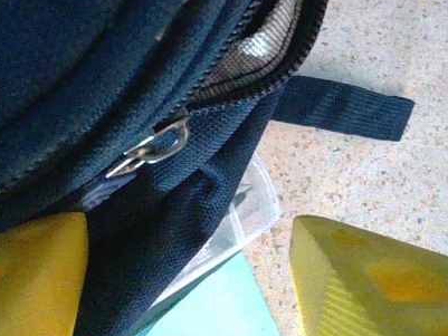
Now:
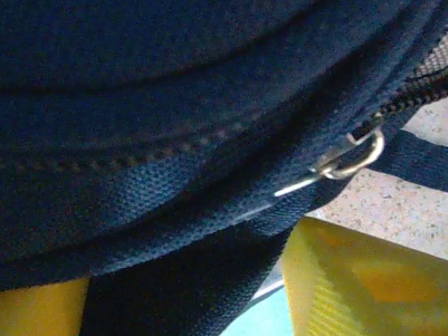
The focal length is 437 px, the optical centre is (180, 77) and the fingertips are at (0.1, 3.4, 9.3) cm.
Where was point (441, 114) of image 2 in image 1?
[386, 59]
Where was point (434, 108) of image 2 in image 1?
[378, 55]
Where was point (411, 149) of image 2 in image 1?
[358, 99]
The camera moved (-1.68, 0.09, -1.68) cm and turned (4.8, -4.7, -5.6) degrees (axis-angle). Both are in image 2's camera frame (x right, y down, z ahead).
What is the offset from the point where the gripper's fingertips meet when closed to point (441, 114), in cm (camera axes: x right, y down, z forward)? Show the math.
Same point in image 1: (386, 59)
Lens distortion: small, but there's too little parallax to triangulate reliably
Estimated depth ≈ 24.9 cm
Right of the camera ≈ 15.1 cm
Down from the camera ≈ 2.1 cm
From the fingertips = (right, down, depth) - fingertips = (15.1, 2.1, 24.9) - (0.1, 3.4, 9.3) = (15.0, -1.3, 15.6) cm
Between the fingers? no
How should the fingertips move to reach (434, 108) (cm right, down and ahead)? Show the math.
Same point in image 1: (378, 55)
Lens distortion: small, but there's too little parallax to triangulate reliably
Estimated depth ≈ 24.7 cm
Right of the camera ≈ 14.5 cm
Down from the camera ≈ 1.8 cm
From the fingertips = (right, down, depth) - fingertips = (14.5, 1.8, 24.7) - (0.1, 3.4, 9.3) = (14.4, -1.6, 15.4) cm
Between the fingers? no
